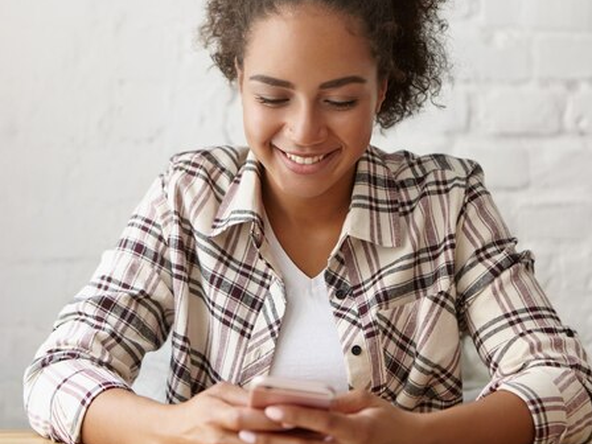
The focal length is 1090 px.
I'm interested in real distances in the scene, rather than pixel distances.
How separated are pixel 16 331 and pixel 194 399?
100cm

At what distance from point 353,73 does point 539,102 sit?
2.52 ft

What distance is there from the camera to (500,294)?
4.74ft

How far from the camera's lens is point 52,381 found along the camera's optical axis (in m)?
1.30

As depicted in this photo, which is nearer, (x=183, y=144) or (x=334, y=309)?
(x=334, y=309)

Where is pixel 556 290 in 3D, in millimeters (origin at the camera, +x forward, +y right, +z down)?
(2066, 495, 129)

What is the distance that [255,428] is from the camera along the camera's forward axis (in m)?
1.09

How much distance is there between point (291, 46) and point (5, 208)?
2.93ft

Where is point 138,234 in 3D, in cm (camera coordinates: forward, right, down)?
(150, -22, 2)

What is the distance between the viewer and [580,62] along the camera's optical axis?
205cm

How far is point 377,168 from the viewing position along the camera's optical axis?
1.57 meters

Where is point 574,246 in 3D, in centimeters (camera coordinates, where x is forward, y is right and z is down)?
(206, 53, 5)

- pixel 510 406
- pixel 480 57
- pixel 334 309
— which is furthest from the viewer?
pixel 480 57

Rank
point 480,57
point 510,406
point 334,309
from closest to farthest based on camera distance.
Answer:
point 510,406
point 334,309
point 480,57

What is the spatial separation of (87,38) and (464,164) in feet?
2.68

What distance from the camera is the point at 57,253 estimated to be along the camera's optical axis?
2.05 m

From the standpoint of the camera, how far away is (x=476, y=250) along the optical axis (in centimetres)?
150

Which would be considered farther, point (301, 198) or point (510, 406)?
point (301, 198)

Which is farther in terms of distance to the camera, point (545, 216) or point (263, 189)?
point (545, 216)

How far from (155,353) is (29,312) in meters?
0.29

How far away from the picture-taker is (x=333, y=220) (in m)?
1.57

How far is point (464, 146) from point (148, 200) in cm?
73

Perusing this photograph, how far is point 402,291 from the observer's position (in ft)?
4.90
